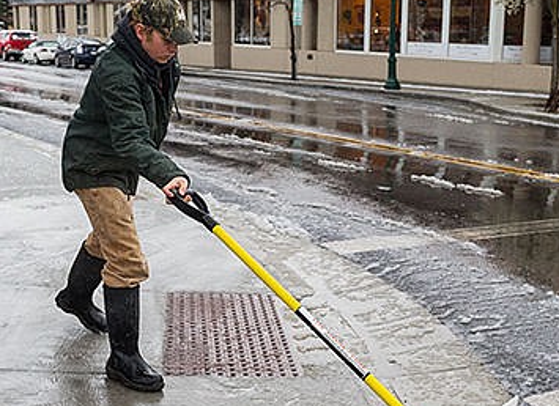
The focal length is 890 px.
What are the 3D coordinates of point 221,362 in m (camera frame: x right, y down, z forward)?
(-0.30, 0.83, 4.67)

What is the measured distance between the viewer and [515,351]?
4.89 metres

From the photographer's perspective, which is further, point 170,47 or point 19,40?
point 19,40

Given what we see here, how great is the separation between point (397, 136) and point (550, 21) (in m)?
12.5

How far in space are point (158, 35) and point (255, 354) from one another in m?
1.76

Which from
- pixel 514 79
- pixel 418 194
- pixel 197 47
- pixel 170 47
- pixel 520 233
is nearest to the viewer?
pixel 170 47

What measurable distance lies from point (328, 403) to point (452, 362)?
0.90 m

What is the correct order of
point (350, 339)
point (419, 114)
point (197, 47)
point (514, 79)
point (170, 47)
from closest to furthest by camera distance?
point (170, 47)
point (350, 339)
point (419, 114)
point (514, 79)
point (197, 47)

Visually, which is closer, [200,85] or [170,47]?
[170,47]

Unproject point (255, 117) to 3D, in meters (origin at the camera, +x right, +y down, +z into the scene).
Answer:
(-0.46, -1.76, 18.34)

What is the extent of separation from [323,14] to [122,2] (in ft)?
58.7

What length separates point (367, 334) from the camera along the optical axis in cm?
519

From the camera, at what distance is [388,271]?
259 inches

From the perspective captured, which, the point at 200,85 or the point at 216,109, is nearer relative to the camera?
the point at 216,109

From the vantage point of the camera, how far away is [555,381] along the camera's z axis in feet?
14.6

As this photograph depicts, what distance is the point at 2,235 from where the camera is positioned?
24.4ft

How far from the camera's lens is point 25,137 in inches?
566

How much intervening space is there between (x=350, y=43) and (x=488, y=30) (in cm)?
723

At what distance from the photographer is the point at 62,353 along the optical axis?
15.6 ft

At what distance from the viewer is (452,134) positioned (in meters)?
15.8

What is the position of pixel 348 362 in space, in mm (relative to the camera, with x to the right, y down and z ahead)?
(277, 637, 3519)

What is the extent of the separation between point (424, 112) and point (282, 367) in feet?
53.7

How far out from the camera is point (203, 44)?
1647 inches
